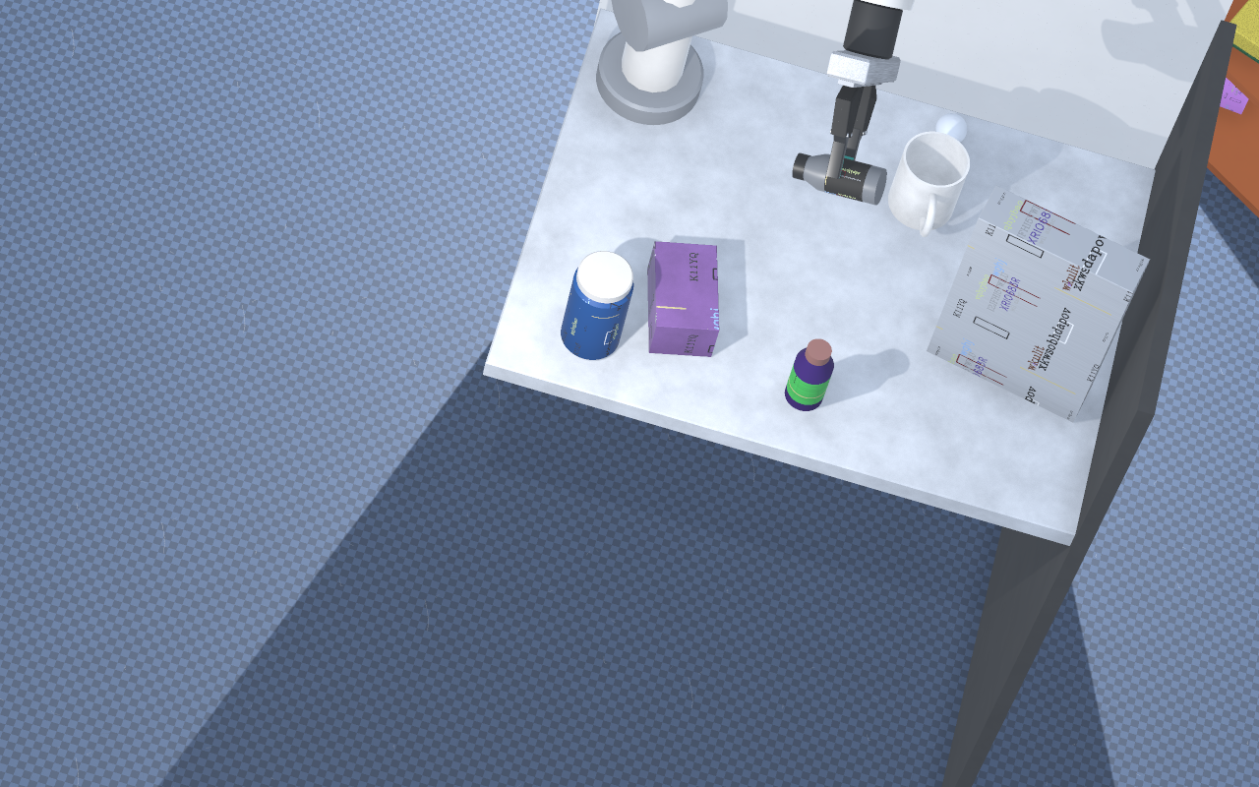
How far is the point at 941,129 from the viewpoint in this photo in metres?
5.09

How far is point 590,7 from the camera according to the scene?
6203mm

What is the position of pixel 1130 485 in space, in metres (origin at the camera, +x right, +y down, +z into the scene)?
(0.727, 0.133, 5.893)

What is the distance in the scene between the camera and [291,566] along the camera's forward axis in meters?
5.62

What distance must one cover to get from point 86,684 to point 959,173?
1.40 m

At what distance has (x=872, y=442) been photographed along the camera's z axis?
15.989 ft

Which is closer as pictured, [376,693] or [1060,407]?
[1060,407]

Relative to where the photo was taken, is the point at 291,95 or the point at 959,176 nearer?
the point at 959,176

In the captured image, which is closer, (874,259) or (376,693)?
(874,259)

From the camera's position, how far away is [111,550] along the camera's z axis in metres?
5.60

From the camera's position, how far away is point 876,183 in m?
4.63

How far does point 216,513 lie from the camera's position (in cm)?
565.2

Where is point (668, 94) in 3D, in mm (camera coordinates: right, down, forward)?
(48, -371, 5054)

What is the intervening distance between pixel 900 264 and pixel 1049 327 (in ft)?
0.92

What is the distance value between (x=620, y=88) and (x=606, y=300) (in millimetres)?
394

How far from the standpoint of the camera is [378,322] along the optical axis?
5.85 m

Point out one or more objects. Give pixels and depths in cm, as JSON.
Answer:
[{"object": "ball", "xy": [952, 126], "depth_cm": 508.9}, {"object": "bottle", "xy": [850, 179], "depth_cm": 463.6}]

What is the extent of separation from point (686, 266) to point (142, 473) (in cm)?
110.9
